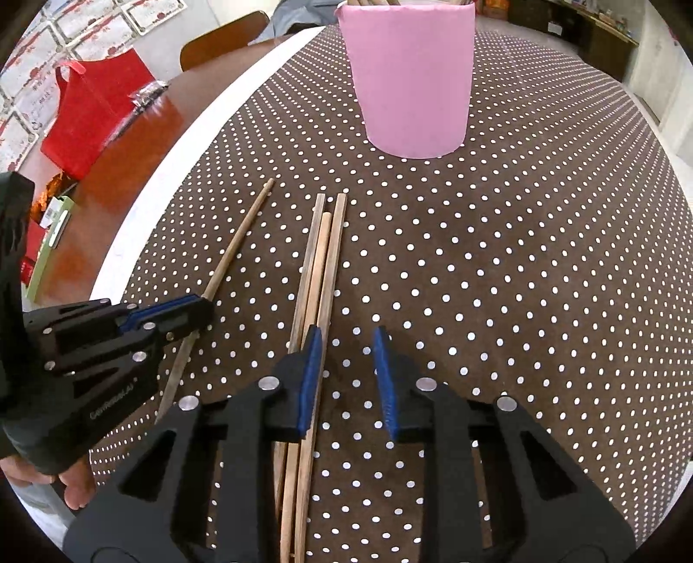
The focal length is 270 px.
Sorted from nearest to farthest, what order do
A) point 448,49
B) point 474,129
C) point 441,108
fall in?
point 448,49
point 441,108
point 474,129

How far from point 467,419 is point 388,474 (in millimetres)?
72

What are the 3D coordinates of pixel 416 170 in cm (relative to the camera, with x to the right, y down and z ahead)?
(5.0, -6.8, 17.4)

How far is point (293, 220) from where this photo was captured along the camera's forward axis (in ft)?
0.575

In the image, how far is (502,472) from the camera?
47mm

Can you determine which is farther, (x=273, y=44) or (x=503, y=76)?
(x=273, y=44)

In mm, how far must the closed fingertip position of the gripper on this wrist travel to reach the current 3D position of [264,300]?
57

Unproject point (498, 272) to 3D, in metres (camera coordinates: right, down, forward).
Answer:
(0.088, 0.002, 0.136)

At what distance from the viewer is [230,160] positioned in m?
0.221

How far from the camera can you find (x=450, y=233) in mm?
151

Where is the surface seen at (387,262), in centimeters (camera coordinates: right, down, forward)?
(2.4, -0.4, 15.1)

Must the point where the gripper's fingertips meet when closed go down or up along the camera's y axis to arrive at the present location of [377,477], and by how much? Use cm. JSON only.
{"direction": "down", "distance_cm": 6.7}

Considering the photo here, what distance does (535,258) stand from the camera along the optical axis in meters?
0.133

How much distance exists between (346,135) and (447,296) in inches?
5.92

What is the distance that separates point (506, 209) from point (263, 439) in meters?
0.177

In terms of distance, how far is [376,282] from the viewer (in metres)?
0.147

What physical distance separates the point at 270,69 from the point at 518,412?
0.460 m

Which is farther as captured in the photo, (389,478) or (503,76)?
(503,76)

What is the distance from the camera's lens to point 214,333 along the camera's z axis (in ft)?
0.498

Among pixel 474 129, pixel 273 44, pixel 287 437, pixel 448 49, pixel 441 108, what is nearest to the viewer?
pixel 287 437

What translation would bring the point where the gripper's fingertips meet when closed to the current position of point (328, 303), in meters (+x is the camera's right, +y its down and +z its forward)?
(-0.009, -0.018, 0.015)

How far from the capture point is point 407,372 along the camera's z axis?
0.294 ft

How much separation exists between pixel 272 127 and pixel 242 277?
15.7cm

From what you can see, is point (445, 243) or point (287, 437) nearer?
point (287, 437)

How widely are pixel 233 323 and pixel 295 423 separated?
10.2cm

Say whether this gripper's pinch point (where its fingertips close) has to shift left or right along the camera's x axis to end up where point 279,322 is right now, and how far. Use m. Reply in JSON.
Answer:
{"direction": "left", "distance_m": 0.038}

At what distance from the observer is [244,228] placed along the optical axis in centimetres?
17.8
